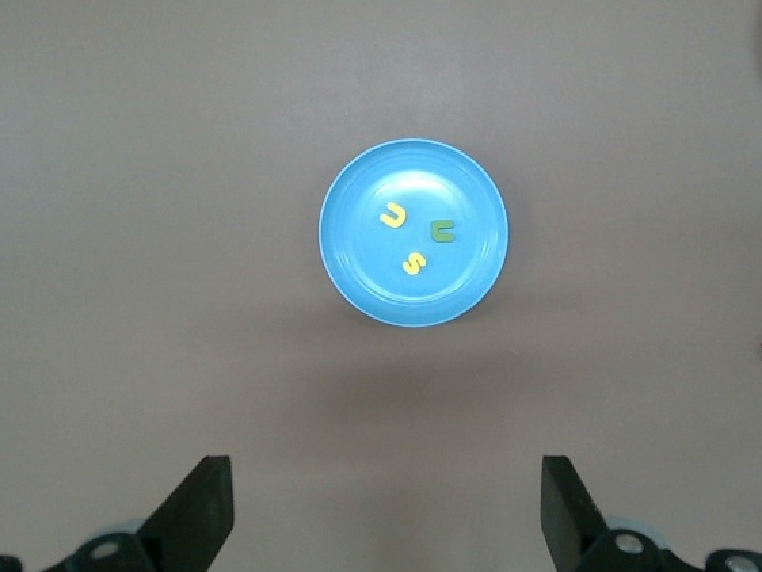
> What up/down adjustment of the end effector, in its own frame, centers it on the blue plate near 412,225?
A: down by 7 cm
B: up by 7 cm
B
